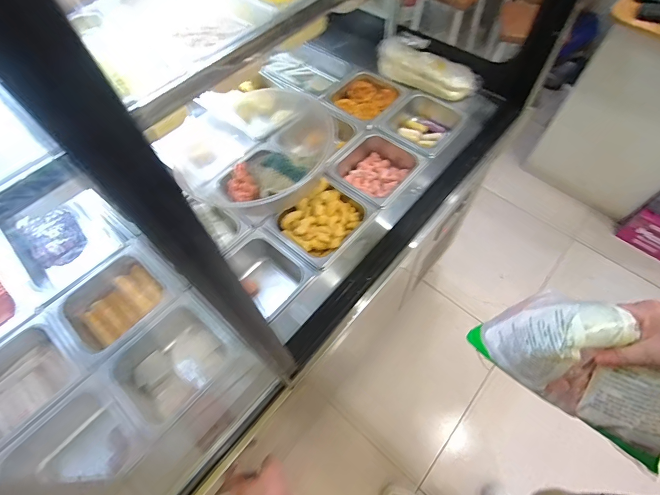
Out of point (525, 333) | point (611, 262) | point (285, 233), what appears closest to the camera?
point (525, 333)

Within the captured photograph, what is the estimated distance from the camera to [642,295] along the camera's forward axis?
4.562 ft

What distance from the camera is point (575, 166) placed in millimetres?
1506

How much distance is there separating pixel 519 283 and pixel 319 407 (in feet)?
3.167

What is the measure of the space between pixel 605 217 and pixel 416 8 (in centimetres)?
154.6

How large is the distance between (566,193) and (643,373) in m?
1.514

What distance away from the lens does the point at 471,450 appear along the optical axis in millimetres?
1154

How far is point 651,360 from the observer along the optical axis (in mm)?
351

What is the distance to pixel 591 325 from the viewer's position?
0.368m

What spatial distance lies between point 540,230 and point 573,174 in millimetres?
291

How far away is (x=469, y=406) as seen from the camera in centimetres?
122.0

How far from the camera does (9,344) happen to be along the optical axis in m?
0.601

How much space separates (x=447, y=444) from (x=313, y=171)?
41.75 inches

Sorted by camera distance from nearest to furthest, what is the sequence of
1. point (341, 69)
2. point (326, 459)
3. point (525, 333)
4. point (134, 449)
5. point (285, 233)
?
1. point (525, 333)
2. point (134, 449)
3. point (285, 233)
4. point (341, 69)
5. point (326, 459)

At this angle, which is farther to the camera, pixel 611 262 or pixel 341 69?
pixel 611 262

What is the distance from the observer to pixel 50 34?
0.097m

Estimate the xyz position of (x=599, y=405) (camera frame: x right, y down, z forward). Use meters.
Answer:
(0.309, 0.180, 0.391)

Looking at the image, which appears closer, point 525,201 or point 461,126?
point 461,126

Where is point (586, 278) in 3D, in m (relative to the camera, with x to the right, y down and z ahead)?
(1.097, 0.132, 1.453)

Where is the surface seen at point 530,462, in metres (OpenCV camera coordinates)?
(0.637, 0.682, 1.089)

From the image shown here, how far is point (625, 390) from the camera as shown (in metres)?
0.375

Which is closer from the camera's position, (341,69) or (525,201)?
(341,69)

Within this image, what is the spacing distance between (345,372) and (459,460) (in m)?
0.467
